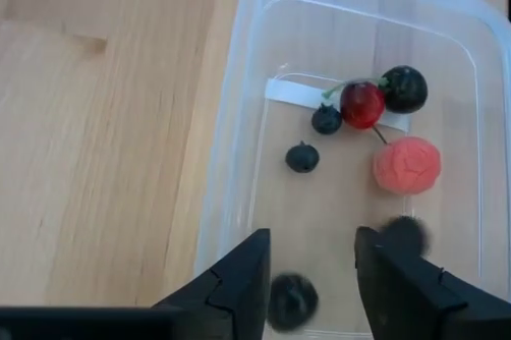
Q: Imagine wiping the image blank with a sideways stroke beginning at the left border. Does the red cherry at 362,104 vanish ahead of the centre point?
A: no
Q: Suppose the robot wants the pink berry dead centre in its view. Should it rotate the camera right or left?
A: right
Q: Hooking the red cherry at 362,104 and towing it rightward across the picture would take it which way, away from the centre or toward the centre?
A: away from the centre
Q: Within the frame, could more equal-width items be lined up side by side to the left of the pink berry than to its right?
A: yes
